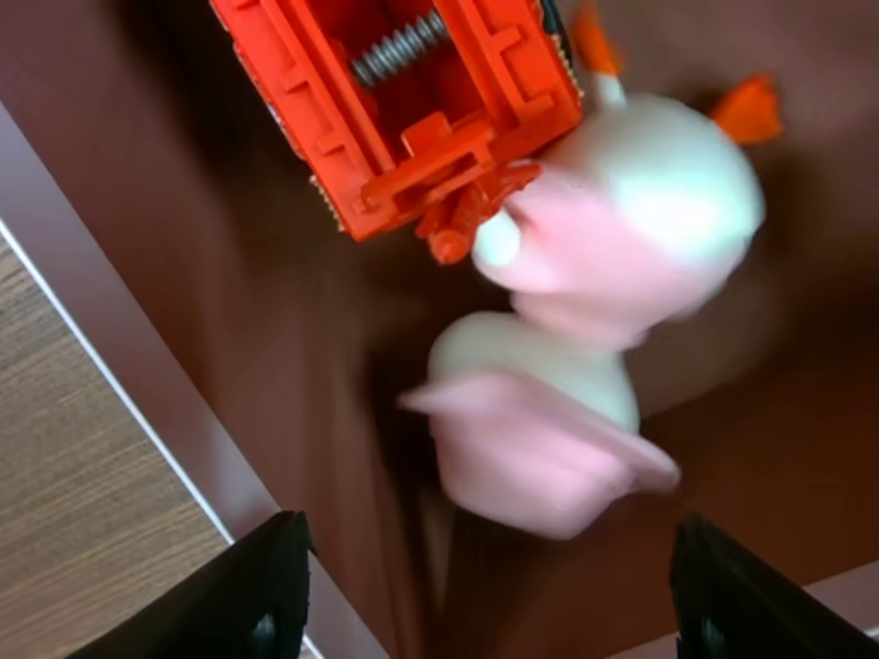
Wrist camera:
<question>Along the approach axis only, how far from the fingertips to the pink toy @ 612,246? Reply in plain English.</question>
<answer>Approx. 1.8 inches.</answer>
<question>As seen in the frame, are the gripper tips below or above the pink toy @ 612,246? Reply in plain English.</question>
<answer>The gripper tips appear below the pink toy @ 612,246 in the frame.</answer>
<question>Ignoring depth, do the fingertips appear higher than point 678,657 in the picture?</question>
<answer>Yes.</answer>
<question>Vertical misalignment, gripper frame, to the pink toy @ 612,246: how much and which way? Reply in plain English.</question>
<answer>You need 1.4 inches up.</answer>
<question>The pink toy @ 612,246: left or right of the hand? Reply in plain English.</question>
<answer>For the pink toy @ 612,246, it's right.</answer>
